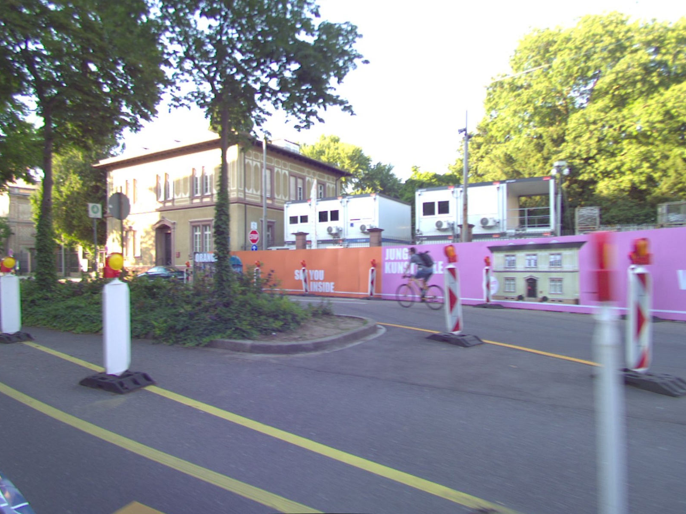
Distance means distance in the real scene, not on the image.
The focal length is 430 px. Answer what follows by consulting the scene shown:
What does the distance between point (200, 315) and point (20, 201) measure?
58.0 meters

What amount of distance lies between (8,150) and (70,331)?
10.7 m

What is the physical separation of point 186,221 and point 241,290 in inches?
1071

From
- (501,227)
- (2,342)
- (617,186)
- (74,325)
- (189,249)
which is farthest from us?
(189,249)

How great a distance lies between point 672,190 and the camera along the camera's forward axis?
2887 cm

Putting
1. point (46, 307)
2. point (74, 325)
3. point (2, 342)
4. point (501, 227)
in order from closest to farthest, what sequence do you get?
point (2, 342) < point (74, 325) < point (46, 307) < point (501, 227)

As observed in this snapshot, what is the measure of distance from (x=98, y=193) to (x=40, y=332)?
37799mm

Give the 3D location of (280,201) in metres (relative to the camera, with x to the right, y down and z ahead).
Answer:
(-5.15, -4.41, 35.05)

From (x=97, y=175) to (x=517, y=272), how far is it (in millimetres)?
39384

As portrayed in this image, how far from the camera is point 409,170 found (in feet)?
116

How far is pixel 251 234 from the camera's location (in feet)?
104

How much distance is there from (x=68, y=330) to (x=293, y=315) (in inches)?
189

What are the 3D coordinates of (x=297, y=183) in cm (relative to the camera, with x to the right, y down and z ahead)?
(-402, -621, 3722)

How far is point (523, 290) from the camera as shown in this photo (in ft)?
40.8

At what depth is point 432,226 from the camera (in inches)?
1000

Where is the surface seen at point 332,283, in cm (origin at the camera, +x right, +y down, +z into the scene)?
(-47, 109, 1788)

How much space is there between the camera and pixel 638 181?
28.8m

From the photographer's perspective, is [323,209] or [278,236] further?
[278,236]

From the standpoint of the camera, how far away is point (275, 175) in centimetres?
3450

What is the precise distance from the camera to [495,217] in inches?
929

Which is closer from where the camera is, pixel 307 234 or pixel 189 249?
pixel 307 234

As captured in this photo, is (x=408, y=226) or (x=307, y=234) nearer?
(x=307, y=234)

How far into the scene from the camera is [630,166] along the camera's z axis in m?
29.2
